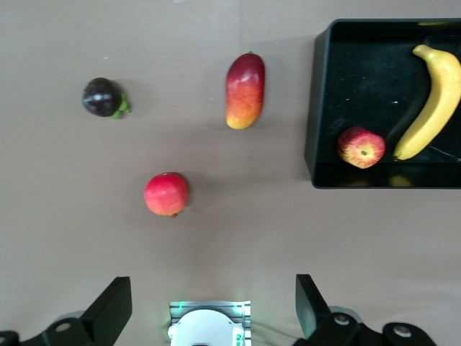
Q1. If you widened the canvas to add room next to the banana near (444, 68) on the side away from the apple near (361, 147), which edge would you extend, right or left?
A1. right

Q2. Which is horizontally closer to the right edge of the image, the apple near (361, 147) or the banana near (444, 68)?
A2. the banana

Q3. Sharing only one half of the picture, left or right, which half would mostly leave out the box near (370, 84)?
A3. left

